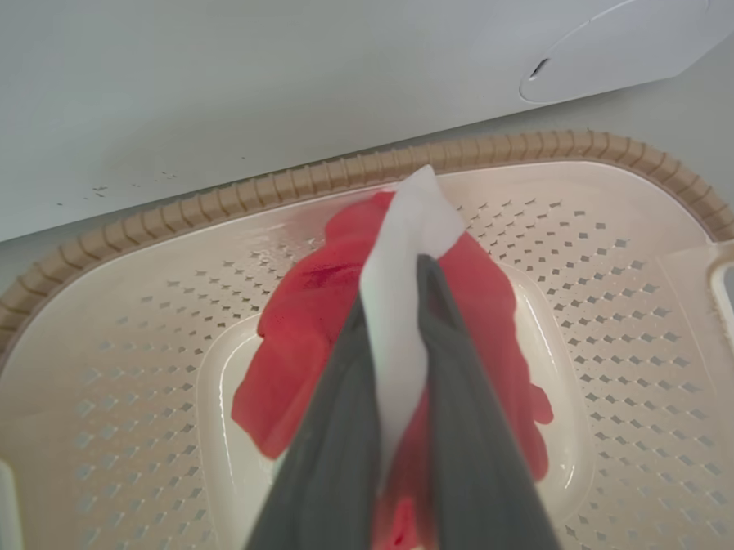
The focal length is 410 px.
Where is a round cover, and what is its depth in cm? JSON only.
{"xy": [611, 44], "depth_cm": 25.2}
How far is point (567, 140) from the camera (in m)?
0.177
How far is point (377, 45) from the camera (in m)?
0.197
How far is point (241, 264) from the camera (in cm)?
21.8
